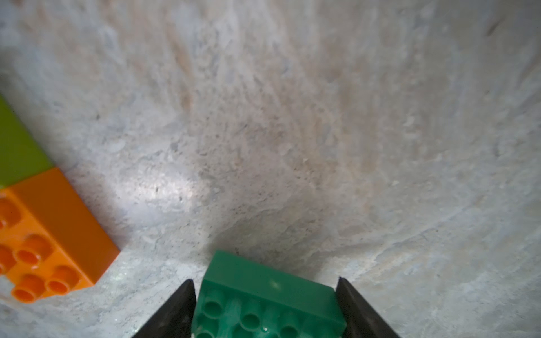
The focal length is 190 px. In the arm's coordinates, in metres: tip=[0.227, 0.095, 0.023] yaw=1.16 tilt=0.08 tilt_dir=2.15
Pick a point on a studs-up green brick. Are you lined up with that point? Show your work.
Studs-up green brick: at (254, 302)
Spot straight below the gripper: (263, 287)
Error right in the image ≈ -0.004 m
Error up in the image ≈ 0.009 m (as if seen from straight overhead; perspective puts the point's pixel below the landing spot)
Image right, in the arm's axes = (cos(yaw), sin(yaw)) = (cos(1.16), sin(1.16)) = (0.399, 0.917)
Image up, in the arm's axes = (-sin(yaw), cos(yaw)) = (-0.917, 0.399)
Move = error right × image right + error up × image up = -0.004 × (0.399, 0.917) + 0.009 × (-0.917, 0.399) = (-0.010, 0.000) m
Goal = tip + move = (0.227, 0.095) + (-0.010, 0.000) = (0.217, 0.095) m
Distance to move = √((-0.010)² + 0.000²) = 0.010 m
Lined up (within 0.02 m)? 0.010 < 0.02, so yes
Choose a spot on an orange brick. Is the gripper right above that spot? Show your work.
Orange brick: at (59, 251)
Spot straight below the gripper: (263, 287)
Error right in the image ≈ -0.084 m
Error up in the image ≈ 0.028 m
Image right, in the arm's axes = (cos(yaw), sin(yaw)) = (cos(1.16), sin(1.16)) = (0.399, 0.917)
Image up, in the arm's axes = (-sin(yaw), cos(yaw)) = (-0.917, 0.399)
Move = error right × image right + error up × image up = -0.084 × (0.399, 0.917) + 0.028 × (-0.917, 0.399) = (-0.059, -0.066) m
Goal = tip + move = (0.227, 0.095) + (-0.059, -0.066) = (0.168, 0.029) m
Distance to move = √((-0.059)² + (-0.066)²) = 0.089 m
Lined up (within 0.02 m)? 0.089 ≥ 0.02, so no
